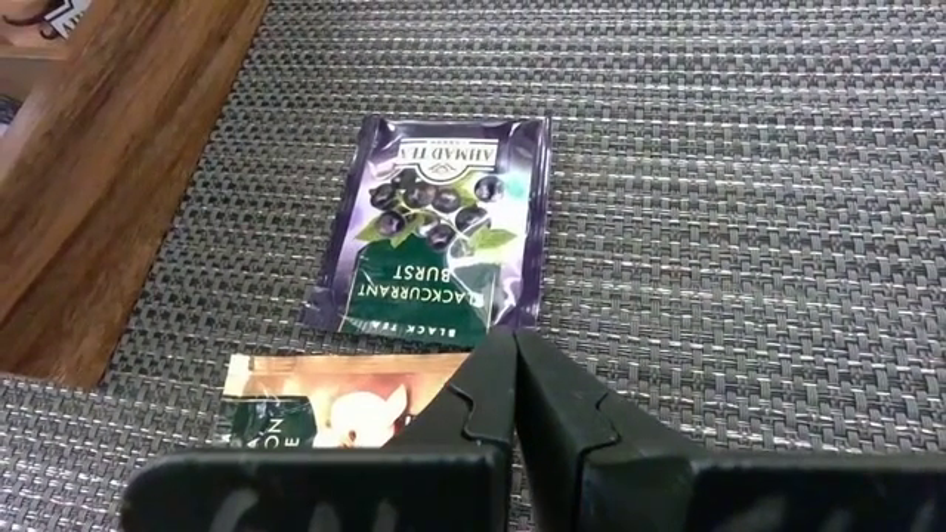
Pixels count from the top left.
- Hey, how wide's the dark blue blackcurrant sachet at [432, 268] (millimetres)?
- 64 millimetres.
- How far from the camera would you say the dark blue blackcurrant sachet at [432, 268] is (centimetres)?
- 13.8 centimetres.
